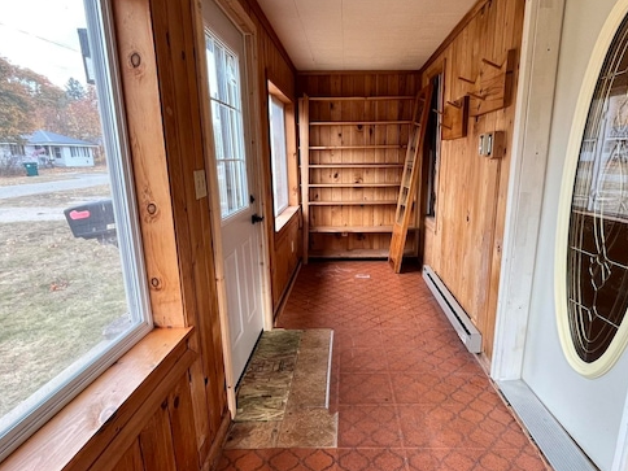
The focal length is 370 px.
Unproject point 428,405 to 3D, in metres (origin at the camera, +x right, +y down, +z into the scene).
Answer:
(0.64, 0.95, 2.00)

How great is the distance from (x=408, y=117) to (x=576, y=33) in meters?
3.13

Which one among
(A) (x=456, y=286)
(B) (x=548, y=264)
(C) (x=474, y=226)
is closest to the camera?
(B) (x=548, y=264)

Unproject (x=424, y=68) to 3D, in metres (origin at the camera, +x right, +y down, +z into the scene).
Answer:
(1.32, -1.96, 4.38)

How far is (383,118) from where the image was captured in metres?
4.79

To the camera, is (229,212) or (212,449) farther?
(229,212)

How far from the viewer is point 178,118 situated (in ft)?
4.73

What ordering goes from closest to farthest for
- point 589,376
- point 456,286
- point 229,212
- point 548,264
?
point 589,376
point 548,264
point 229,212
point 456,286

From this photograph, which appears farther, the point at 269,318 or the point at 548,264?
the point at 269,318

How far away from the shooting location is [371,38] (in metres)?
3.34

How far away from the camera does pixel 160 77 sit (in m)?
1.31

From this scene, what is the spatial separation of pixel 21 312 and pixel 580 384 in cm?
207

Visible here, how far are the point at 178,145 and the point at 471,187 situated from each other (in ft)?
6.97

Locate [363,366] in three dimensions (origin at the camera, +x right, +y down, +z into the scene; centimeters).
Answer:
(34, 87, 242)

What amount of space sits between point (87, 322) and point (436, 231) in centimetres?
341

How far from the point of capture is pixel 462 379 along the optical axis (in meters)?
2.22

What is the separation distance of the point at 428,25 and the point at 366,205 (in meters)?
2.41

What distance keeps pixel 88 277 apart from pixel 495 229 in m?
2.10

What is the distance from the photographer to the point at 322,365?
2.45 m

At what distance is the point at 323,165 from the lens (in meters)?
4.86

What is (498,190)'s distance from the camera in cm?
219

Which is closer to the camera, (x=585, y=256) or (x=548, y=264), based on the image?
(x=585, y=256)

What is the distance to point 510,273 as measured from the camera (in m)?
2.01
